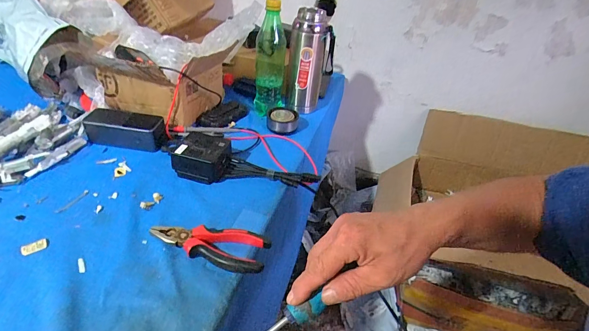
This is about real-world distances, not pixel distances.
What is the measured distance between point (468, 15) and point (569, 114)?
1.292 feet

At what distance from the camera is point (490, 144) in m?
0.948

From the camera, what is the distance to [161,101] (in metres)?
0.612

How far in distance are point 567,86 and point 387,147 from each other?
500 mm

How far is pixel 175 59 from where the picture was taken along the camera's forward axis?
708mm

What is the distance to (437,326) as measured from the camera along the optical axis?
94.6cm

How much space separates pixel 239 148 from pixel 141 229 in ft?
0.779

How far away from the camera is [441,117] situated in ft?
3.114

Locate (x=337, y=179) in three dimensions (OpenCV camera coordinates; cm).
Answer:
(14.7, 4.7, 108.9)

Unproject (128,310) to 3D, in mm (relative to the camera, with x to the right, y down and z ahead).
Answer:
(-183, 160, 353)

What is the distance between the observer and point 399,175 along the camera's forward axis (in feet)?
3.325

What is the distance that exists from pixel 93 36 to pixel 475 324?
47.30 inches

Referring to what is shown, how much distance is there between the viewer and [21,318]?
33.8 centimetres

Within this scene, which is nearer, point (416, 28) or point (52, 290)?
point (52, 290)

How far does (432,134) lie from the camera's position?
3.168ft

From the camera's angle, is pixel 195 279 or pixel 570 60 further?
pixel 570 60

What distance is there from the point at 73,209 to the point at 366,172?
0.913 meters

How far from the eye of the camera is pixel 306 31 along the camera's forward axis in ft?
2.145

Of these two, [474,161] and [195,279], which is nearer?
[195,279]

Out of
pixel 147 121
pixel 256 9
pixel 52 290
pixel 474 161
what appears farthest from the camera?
pixel 474 161

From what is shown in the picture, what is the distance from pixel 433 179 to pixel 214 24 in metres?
0.825

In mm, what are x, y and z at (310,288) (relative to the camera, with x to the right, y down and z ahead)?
(14, 108, 280)

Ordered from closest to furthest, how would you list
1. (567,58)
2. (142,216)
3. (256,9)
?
(142,216)
(256,9)
(567,58)
